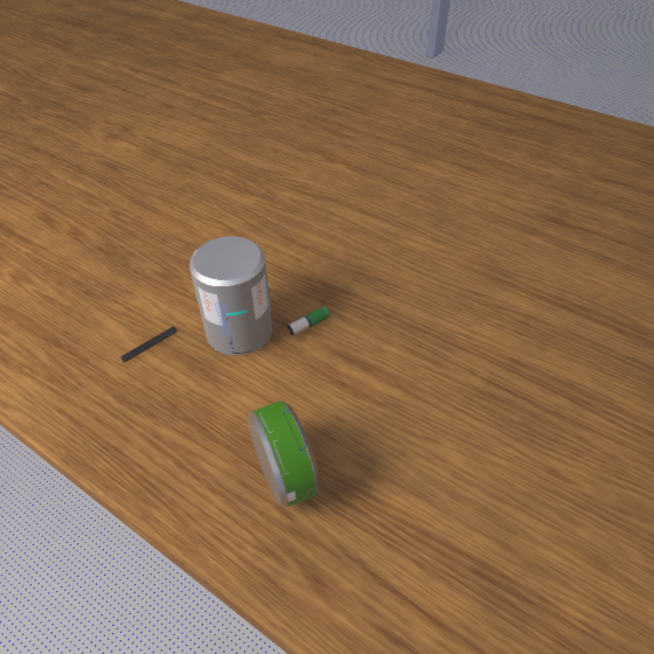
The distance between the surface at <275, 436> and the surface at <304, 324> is 8 inches.
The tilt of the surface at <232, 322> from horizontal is 90 deg.
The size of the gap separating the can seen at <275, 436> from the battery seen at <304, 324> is 5 inches.
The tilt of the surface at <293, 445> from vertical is 64 deg.
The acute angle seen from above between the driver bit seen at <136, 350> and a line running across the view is 42 deg.
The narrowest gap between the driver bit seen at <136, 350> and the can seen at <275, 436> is 7 inches.
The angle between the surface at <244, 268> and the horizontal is 1 deg.
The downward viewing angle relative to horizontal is 47 deg.
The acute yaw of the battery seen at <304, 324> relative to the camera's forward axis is 55 deg.
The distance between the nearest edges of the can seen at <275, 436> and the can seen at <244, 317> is 4 inches.
